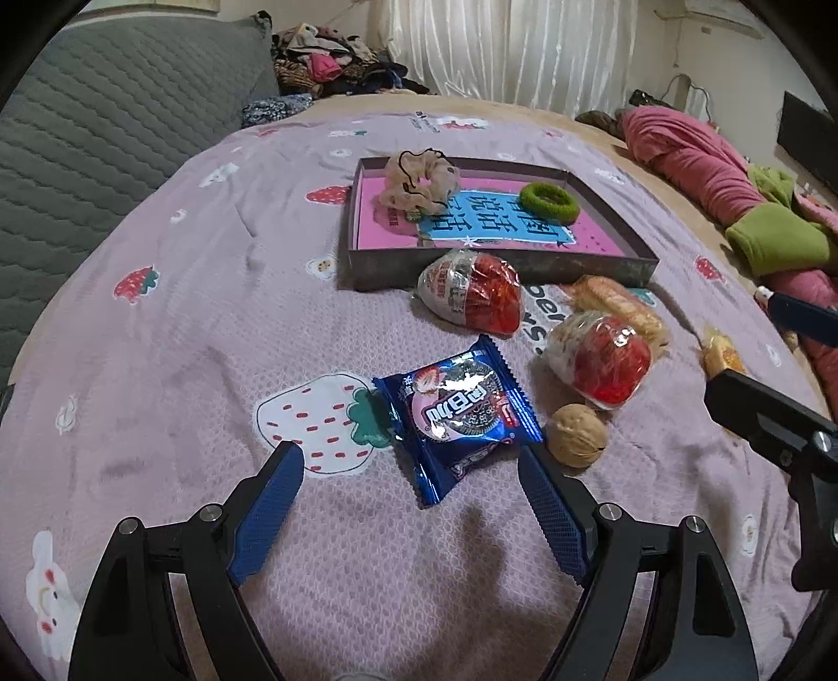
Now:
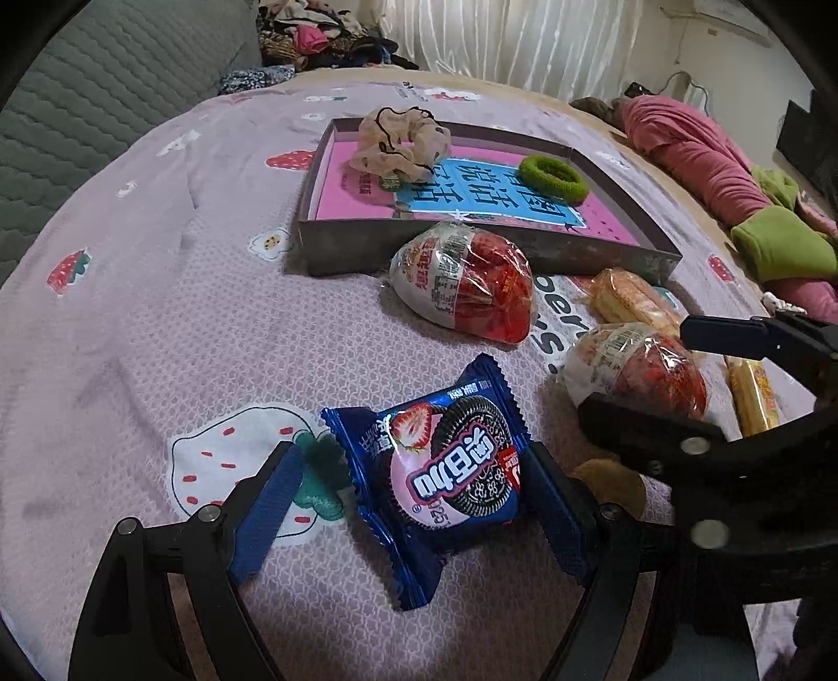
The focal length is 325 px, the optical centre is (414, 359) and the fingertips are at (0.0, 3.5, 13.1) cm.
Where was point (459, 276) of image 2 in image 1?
[466, 287]
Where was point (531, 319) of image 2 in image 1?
[521, 316]
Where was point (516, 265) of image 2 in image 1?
[506, 277]
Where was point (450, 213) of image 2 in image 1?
[461, 240]
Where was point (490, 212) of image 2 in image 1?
[494, 237]
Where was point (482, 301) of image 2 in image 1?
[483, 303]
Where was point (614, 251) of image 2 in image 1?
[597, 261]
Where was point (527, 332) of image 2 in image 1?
[518, 325]
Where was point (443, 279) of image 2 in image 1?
[456, 290]
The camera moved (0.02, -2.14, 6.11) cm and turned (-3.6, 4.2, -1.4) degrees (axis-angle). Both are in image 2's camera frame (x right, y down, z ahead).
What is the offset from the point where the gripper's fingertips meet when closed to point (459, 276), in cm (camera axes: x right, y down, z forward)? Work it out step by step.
Match in image 1: (466, 287)
Lens distortion: too large to triangulate
Depth by eye ≈ 14.0 cm
Right of the camera = (x − centre x) × depth / focal length = (459 − 414) × 14.0 / 325 = 1.9 cm
Down from the camera = (y − centre y) × depth / focal length = (276 − 359) × 14.0 / 325 = -3.6 cm
Offset = (right, down, depth) − fingertips = (1.9, -3.6, 14.0) − (0.0, 3.5, 13.1) = (1.9, -7.1, 0.9) cm
Between the fingers? no
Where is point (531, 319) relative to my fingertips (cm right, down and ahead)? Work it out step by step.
Match in image 1: (521, 316)
Lens distortion: small
Without the rotation = (521, 316) rotated by (3.6, -4.2, 1.4) degrees = (497, 298)
Parallax in x = 497 − 531 = -34 px
Pixels from centre = 497 − 414 = 83 px
Depth = (focal length × move right − pixels from centre × move ahead) / parallax = (325 × 0.02 − 83 × 6.11) / (-34) = (6.5 − 507.13) / (-34) = -500.63 / (-34) = 14.7 cm
Right of the camera ≈ 5.6 cm
Down from the camera ≈ -1.9 cm
Offset = (right, down, depth) − fingertips = (5.6, -1.9, 14.7) − (0.0, 3.5, 13.1) = (5.6, -5.4, 1.6) cm
Between the fingers? no
